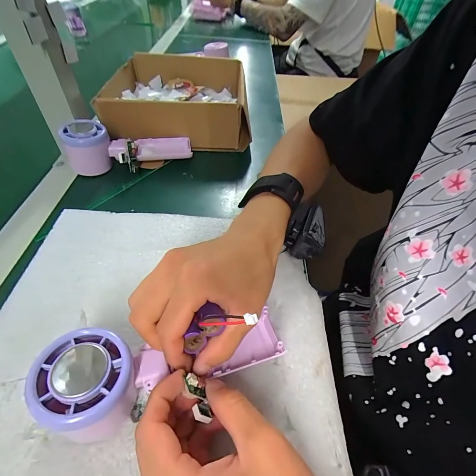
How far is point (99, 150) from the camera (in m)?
0.356
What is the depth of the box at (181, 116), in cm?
48.2
